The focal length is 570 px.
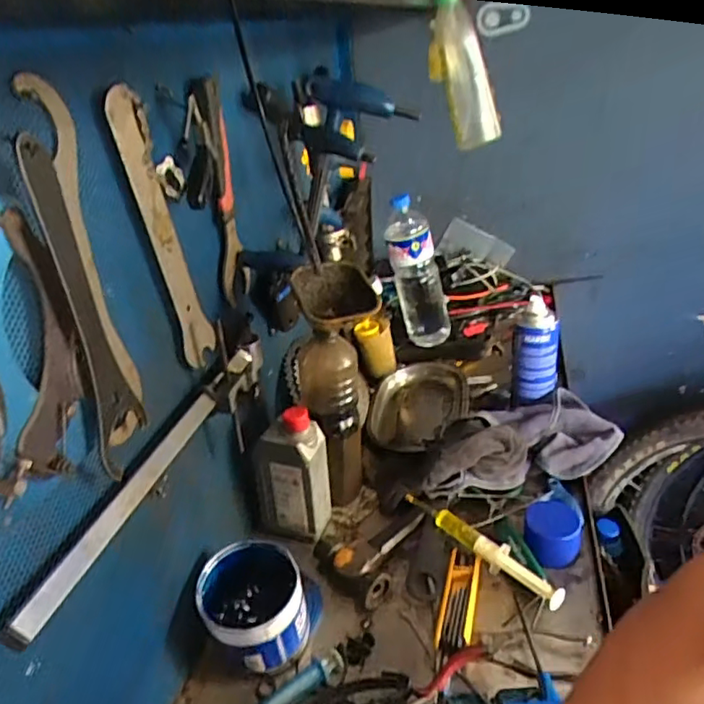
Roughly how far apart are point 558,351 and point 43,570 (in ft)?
2.253

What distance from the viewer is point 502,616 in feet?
2.037

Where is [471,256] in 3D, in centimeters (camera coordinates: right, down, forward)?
(27.0, -21.6, 129.3)

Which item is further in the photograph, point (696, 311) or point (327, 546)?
point (696, 311)

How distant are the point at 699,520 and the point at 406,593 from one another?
1.000m

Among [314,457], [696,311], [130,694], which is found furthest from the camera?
[696,311]

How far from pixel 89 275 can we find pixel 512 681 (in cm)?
53.2

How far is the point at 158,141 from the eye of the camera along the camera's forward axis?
55.0cm

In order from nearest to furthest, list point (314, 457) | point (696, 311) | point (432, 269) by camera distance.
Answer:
point (314, 457)
point (432, 269)
point (696, 311)

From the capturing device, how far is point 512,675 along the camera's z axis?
56.3 centimetres

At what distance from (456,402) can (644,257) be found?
604 mm

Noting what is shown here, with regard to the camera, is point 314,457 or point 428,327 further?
point 428,327

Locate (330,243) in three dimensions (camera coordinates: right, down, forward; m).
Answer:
(-0.034, -0.174, 0.913)

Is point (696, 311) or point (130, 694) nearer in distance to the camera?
point (130, 694)

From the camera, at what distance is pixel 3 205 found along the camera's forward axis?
0.353m

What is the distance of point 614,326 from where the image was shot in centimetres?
130.3

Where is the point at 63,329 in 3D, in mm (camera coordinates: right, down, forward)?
(-198, -16, 393)

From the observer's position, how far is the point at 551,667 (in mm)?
587

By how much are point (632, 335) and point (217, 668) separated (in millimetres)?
1113

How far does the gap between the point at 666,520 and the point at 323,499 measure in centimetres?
100.0

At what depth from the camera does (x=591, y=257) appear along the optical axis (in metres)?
1.234

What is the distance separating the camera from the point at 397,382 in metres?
1.008

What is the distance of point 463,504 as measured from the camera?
2.500ft
